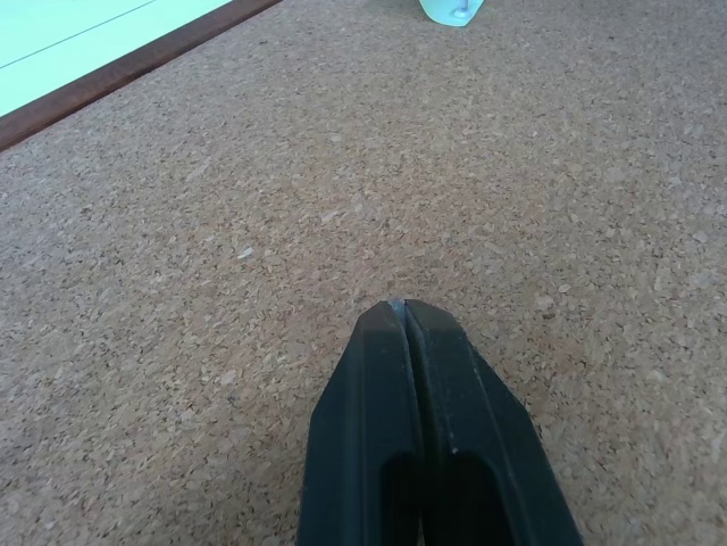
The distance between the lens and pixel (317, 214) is 0.13 m.
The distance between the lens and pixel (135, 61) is 0.19 m.
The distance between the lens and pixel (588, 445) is 0.09 m.
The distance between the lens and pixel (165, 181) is 0.14 m.
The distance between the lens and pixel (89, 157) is 0.15 m.
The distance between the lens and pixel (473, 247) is 0.12 m.
